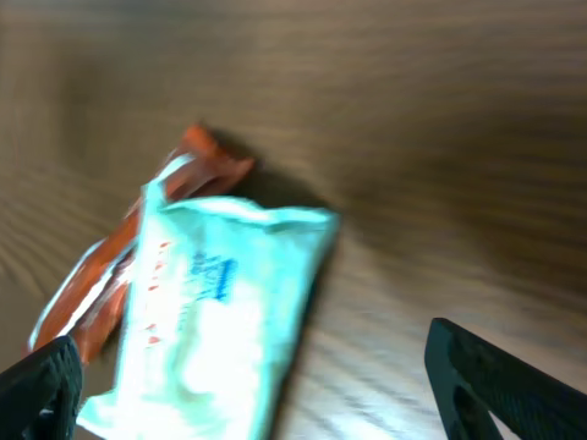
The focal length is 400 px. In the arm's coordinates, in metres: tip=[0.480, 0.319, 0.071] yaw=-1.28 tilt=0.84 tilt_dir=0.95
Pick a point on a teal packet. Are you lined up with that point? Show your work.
Teal packet: pixel (230, 254)
Going straight down, the gripper lands at: (349, 338)
Offset right in the picture: about -0.030 m
Offset up in the picture: about 0.032 m
Picture right, in the arm's axes = (cos(yaw), sin(yaw)) = (cos(-1.28), sin(-1.28)) = (0.287, -0.958)
Picture up, in the arm's axes = (-sin(yaw), cos(yaw)) = (0.958, 0.287)
Move = offset right * picture right + offset up * picture up = -0.030 * (0.287, -0.958) + 0.032 * (0.958, 0.287) = (0.022, 0.038) m
Goal = tip + move = (0.480, 0.319) + (0.022, 0.038) = (0.502, 0.357) m
Distance to move = sqrt(0.022^2 + 0.038^2) = 0.044 m
Lined up (within 0.02 m)? 0.044 >= 0.02, so no
